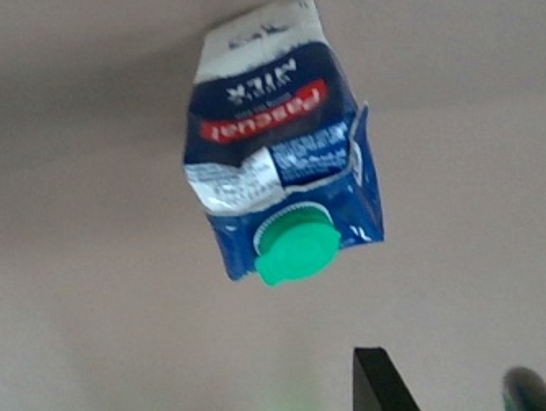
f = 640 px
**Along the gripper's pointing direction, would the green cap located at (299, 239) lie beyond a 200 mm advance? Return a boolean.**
False

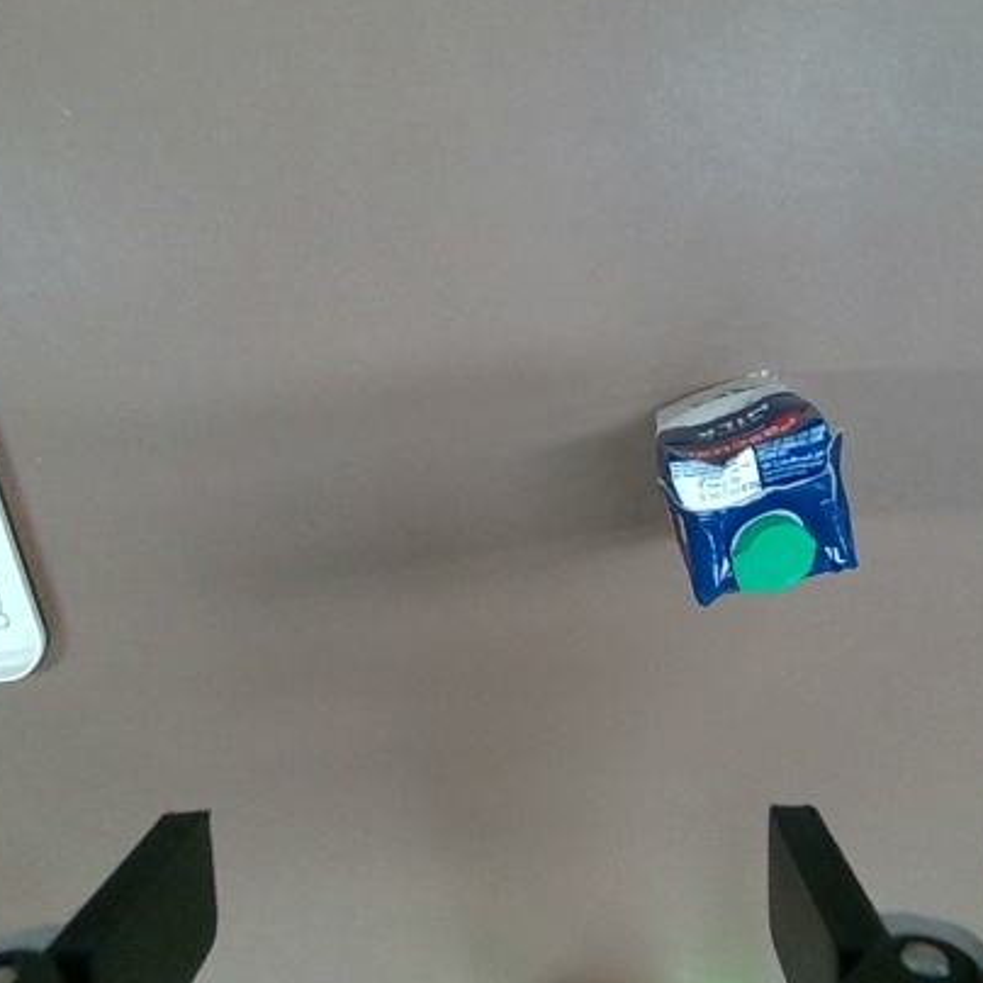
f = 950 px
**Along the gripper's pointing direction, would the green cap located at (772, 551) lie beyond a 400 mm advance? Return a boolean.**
False

